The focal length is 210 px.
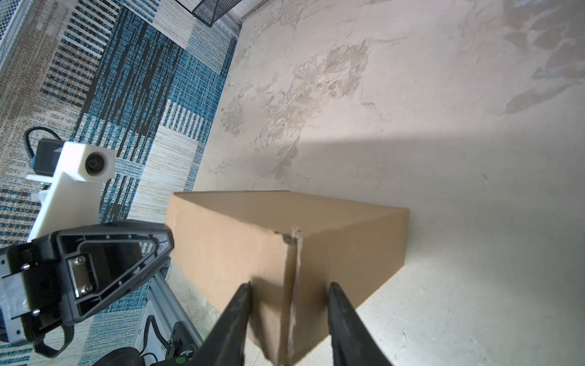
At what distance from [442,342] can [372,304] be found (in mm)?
55

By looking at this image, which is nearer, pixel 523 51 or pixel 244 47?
pixel 523 51

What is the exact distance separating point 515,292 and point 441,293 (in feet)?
0.142

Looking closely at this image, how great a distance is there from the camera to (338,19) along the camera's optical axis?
32.9 centimetres

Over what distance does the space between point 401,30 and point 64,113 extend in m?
0.636

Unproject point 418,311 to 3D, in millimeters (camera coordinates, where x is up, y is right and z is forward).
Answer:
(-104, 109, 174)

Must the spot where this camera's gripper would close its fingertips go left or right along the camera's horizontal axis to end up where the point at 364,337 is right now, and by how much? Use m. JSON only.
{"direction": "right", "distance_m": 0.025}

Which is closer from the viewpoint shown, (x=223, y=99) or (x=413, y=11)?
(x=413, y=11)

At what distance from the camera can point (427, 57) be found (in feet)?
0.724

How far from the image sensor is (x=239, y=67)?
21.04 inches

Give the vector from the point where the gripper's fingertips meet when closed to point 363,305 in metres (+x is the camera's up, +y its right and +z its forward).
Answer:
(-0.064, 0.074, 0.107)

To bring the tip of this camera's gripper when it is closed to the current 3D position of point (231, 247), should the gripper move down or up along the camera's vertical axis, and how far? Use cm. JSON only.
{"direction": "up", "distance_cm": 1.8}

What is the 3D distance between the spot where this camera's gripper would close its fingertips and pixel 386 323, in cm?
14.6

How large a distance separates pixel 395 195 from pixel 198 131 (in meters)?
0.586

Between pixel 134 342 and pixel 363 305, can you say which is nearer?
pixel 363 305

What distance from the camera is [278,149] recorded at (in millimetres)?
347

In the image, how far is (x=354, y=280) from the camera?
0.376 ft

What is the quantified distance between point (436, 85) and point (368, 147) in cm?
8.5

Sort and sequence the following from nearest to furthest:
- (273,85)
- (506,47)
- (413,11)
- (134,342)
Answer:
(506,47) → (413,11) → (273,85) → (134,342)

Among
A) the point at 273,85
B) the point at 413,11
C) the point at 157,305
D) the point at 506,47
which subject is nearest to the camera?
the point at 506,47

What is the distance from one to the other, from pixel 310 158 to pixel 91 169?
24.0 cm

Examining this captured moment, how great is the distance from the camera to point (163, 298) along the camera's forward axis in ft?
1.627

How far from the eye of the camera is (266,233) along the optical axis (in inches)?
3.45

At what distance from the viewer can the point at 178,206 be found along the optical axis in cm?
16.7

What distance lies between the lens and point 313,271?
0.280 ft

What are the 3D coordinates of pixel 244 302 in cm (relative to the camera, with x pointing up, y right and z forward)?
(-4.5, -1.8, 8.1)

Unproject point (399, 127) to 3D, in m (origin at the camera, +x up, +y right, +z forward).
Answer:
(0.054, 0.119, 0.223)
